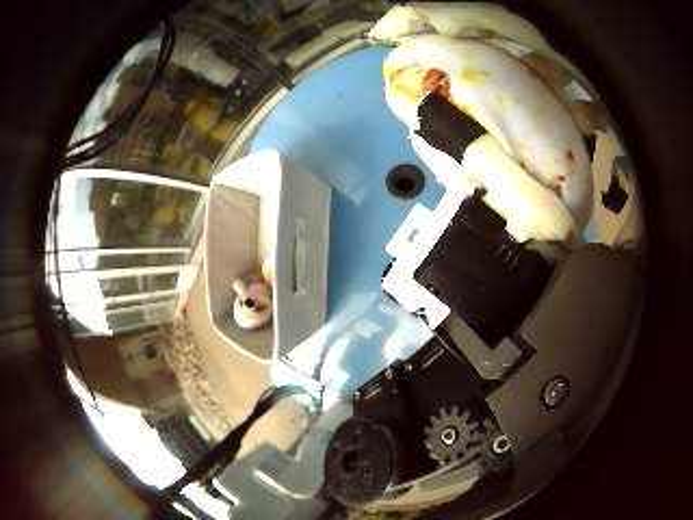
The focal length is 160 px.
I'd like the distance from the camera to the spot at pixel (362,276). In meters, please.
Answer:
0.322 meters
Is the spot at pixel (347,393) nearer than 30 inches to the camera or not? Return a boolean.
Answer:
true
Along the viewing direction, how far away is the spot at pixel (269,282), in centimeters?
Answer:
37.3 centimeters
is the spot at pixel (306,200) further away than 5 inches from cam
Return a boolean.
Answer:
true
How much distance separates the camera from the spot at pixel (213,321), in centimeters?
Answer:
30.1 centimeters
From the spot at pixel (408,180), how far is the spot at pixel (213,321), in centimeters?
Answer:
51.6 centimeters
